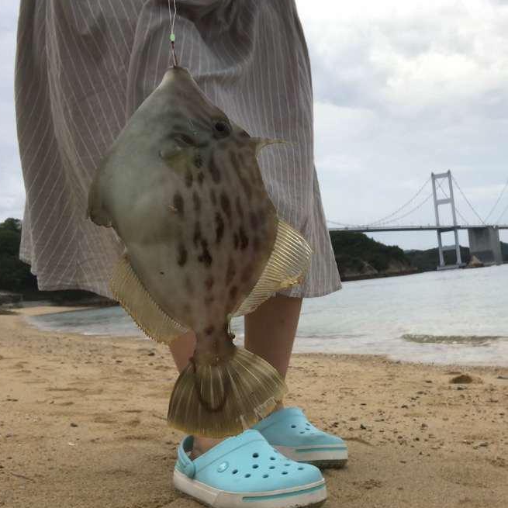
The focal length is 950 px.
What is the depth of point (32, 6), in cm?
162.2
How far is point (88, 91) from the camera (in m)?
1.510
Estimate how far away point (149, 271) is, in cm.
104.4
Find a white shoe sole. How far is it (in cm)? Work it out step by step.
Pixel: (254, 499)
Edge pixels: (173, 484), (323, 502)
Apparent size = √((323 − 173)² + (502 − 484)²) = 151 px
Physical size ≈ 22.8 cm
Depth = focal length × physical size / apparent size = 950 × 22.8 / 151 = 143.4 cm
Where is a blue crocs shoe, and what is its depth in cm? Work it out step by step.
Pixel: (249, 479)
Edge pixels: (176, 465), (325, 493)
Apparent size = √((325 − 176)² + (493 − 465)²) = 152 px
Physical size ≈ 23.2 cm
Depth = focal length × physical size / apparent size = 950 × 23.2 / 152 = 145.0 cm
